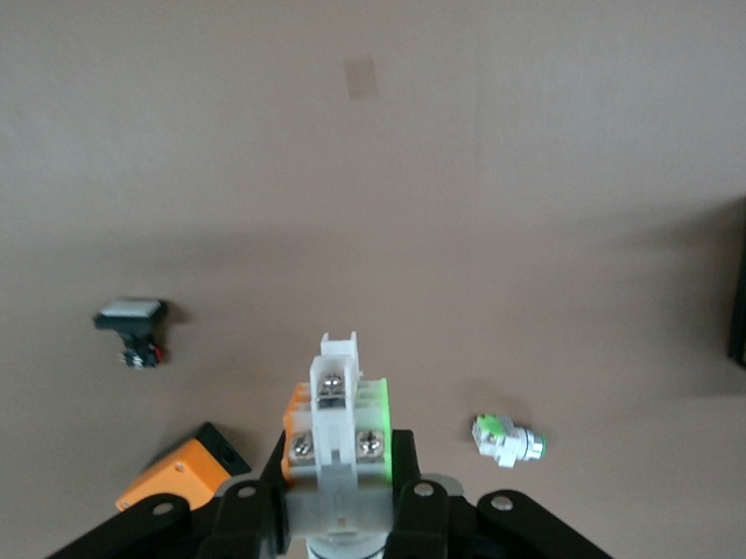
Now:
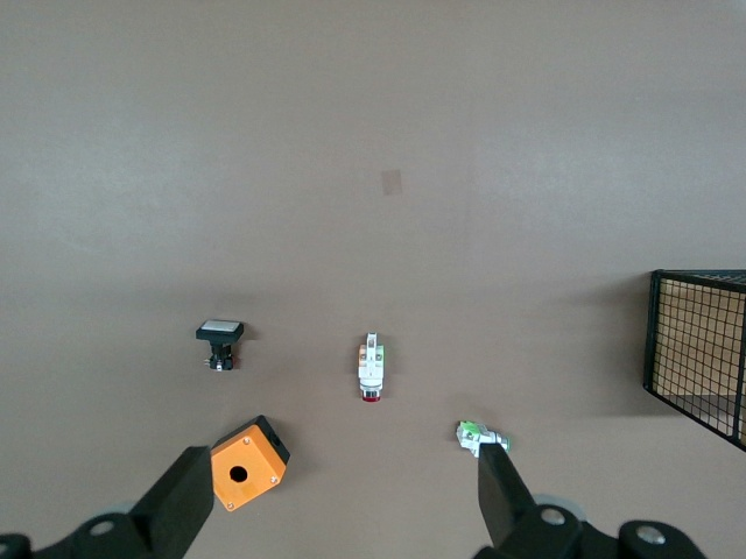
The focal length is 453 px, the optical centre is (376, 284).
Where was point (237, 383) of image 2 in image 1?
[169, 381]
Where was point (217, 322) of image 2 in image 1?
[126, 301]
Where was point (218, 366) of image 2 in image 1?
[137, 363]
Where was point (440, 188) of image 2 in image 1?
[435, 82]
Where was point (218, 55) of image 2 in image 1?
out of view
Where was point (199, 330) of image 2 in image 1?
[100, 316]
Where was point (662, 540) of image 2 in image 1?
on the gripper
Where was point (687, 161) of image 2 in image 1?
out of view
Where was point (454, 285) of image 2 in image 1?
[461, 230]
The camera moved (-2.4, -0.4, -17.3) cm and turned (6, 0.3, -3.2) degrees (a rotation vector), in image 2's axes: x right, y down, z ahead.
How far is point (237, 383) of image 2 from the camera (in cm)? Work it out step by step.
In image 1: (169, 381)
Lens distortion: small
With the camera's turn undone = (169, 381) rotated by (-6, -0.3, 3.2) degrees = (154, 420)
Disparity in x = 154 - 237 = -83 px
Pixels from centre = 154 - 376 = -222 px
Depth = (focal length * move right - pixels from centre * move ahead) / disparity = (453 * (-2.4) - (-222) * (-17.3)) / (-83) = (-1087.2 - 3840.6) / (-83) = -4927.8 / (-83) = 59.4 cm
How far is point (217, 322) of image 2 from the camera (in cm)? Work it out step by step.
In image 1: (126, 301)
Lens distortion: small
With the camera's turn undone = (126, 301) rotated by (-6, -0.3, 3.2) degrees = (119, 335)
Disparity in x = 119 - 217 = -98 px
Pixels from centre = 119 - 376 = -257 px
Depth = (focal length * move right - pixels from centre * move ahead) / disparity = (453 * (-2.4) - (-257) * (-17.3)) / (-98) = (-1087.2 - 4446.1) / (-98) = -5533.3 / (-98) = 56.5 cm
